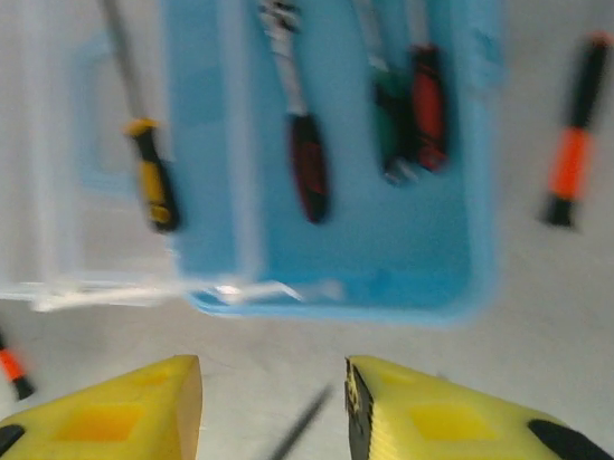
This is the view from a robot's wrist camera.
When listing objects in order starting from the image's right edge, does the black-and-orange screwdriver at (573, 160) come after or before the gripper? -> Before
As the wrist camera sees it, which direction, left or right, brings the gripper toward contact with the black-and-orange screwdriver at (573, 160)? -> Right
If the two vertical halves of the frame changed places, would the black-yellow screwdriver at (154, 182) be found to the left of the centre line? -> No
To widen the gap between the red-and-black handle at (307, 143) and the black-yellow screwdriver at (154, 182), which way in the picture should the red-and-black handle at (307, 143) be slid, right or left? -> Right
